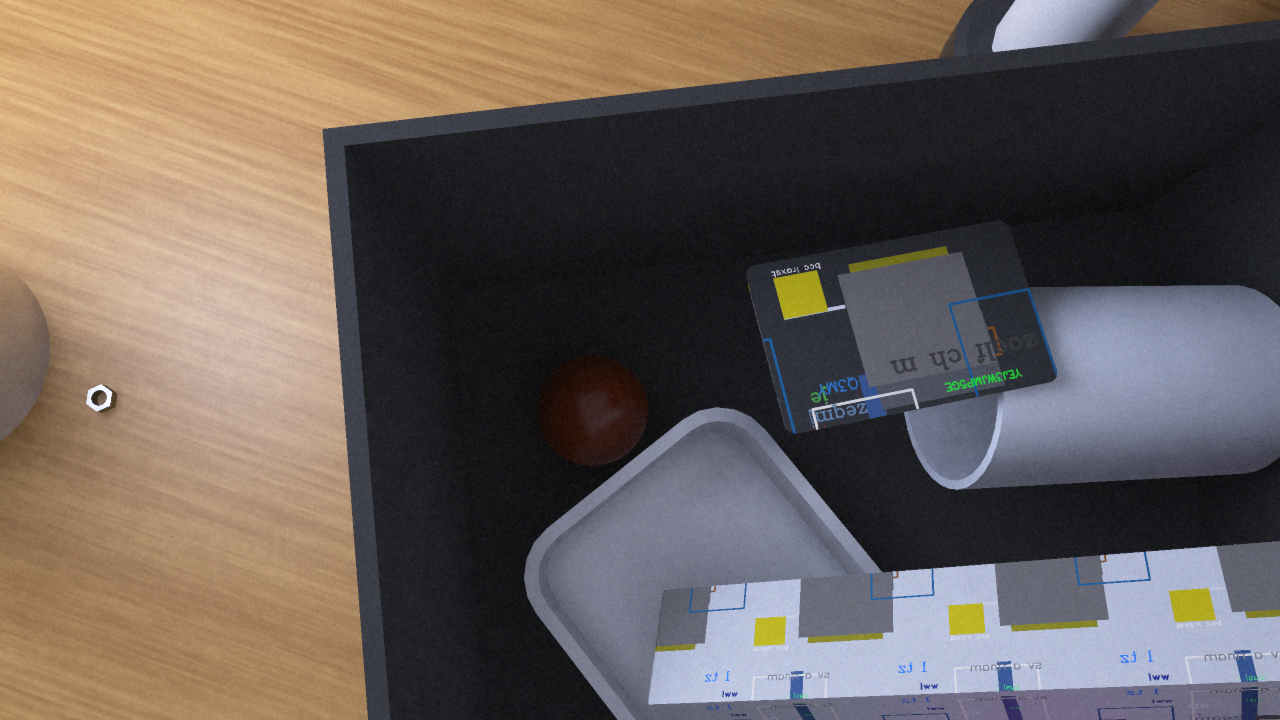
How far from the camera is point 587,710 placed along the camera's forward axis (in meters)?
0.422

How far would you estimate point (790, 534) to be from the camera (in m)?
0.430

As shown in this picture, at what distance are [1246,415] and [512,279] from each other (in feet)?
0.882

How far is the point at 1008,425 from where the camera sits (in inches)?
13.08

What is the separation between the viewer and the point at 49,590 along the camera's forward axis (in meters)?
0.432

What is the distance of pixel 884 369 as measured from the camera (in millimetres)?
327

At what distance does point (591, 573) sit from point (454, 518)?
0.221ft

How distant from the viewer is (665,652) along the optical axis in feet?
1.039

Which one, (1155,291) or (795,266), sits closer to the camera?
(795,266)

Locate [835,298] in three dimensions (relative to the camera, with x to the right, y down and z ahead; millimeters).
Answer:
(60, -19, 333)

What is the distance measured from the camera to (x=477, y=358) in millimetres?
445

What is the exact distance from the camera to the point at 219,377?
1.464 ft

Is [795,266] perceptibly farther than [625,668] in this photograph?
No

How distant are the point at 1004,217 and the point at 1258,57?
14.3cm

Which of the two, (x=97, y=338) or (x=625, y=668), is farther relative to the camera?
(x=97, y=338)

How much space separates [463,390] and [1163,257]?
28.9 cm

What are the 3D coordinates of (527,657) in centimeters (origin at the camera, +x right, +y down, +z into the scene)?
(-4.4, 11.6, 42.5)
